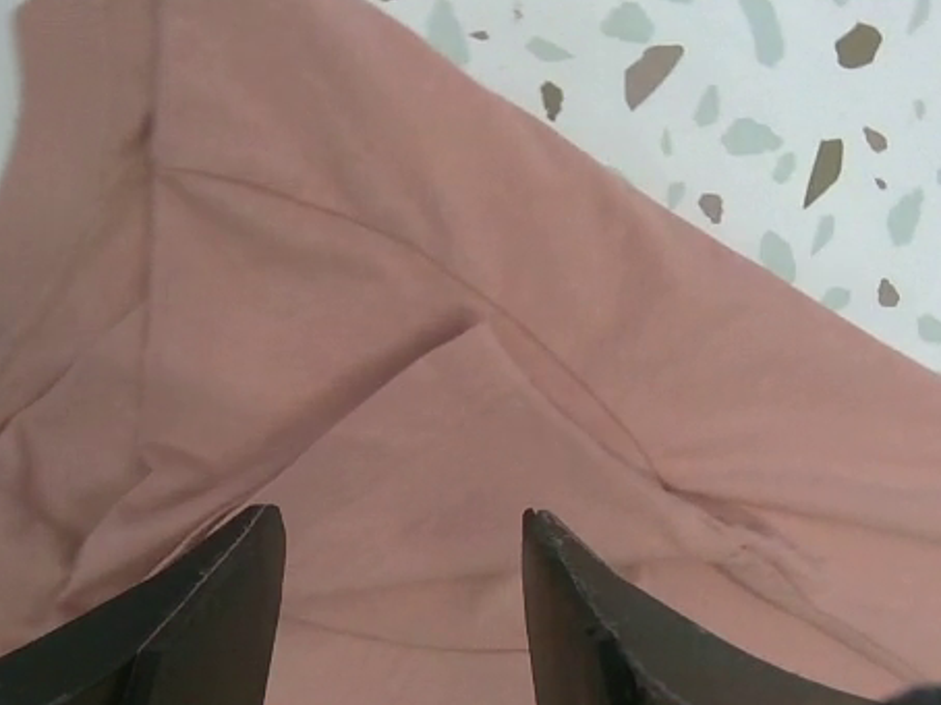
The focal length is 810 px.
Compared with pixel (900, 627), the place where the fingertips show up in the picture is higher.
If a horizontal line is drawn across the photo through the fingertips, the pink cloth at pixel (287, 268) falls above it.
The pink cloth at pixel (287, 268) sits 10 in from the camera.
